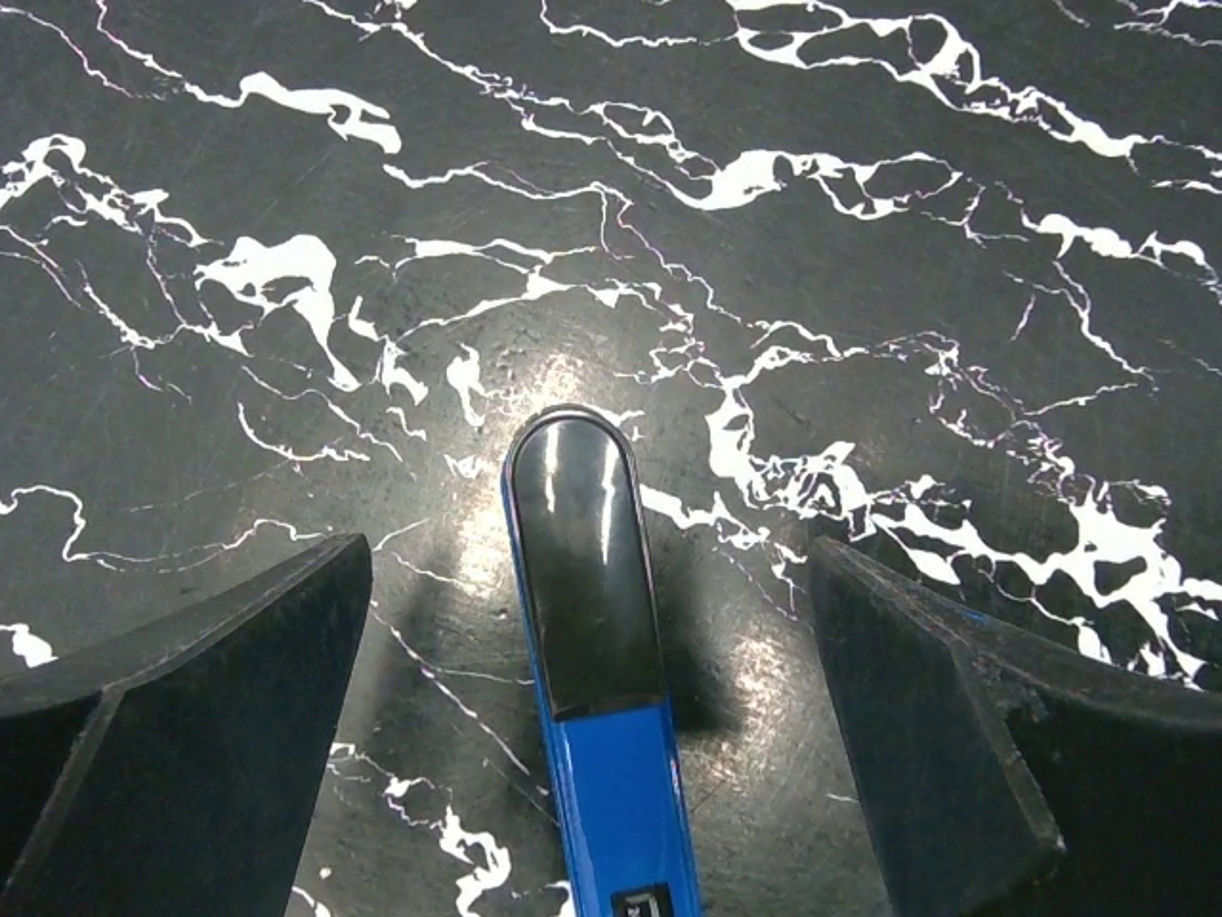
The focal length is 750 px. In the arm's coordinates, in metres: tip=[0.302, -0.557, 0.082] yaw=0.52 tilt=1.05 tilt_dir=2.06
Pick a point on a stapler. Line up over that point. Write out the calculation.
Stapler: at (587, 574)
Spot straight below the gripper: (587, 556)
Error right in the picture ≈ 0.000 m
Error up in the picture ≈ -0.004 m
Picture right, in the arm's axes = (cos(yaw), sin(yaw)) = (cos(0.52), sin(0.52)) = (0.868, 0.497)
Picture up, in the arm's axes = (-sin(yaw), cos(yaw)) = (-0.497, 0.868)
Move = error right · picture right + error up · picture up = 0.000 · (0.868, 0.497) + (-0.004) · (-0.497, 0.868) = (0.002, -0.003) m
Target = tip + move = (0.302, -0.557) + (0.002, -0.003) = (0.304, -0.560) m
Length of the move = √(0.002² + (-0.003)²) = 0.004 m
Lined up before moving (within 0.02 m)? 0.004 < 0.02, so yes
